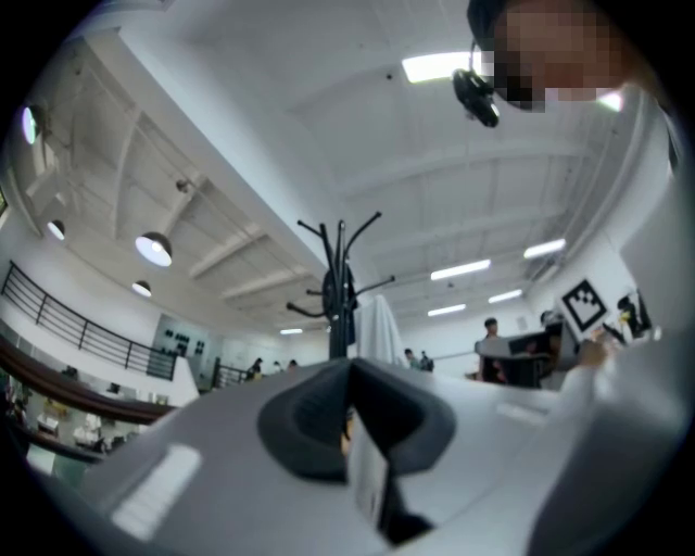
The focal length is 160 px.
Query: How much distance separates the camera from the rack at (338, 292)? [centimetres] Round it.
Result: 46 centimetres
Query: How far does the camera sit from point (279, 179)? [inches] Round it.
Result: 45 inches
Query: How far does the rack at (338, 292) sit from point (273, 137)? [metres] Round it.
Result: 1.65 metres
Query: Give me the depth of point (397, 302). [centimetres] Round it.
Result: 547 centimetres
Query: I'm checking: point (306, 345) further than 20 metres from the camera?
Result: No
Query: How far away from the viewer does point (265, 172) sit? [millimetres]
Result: 990 millimetres
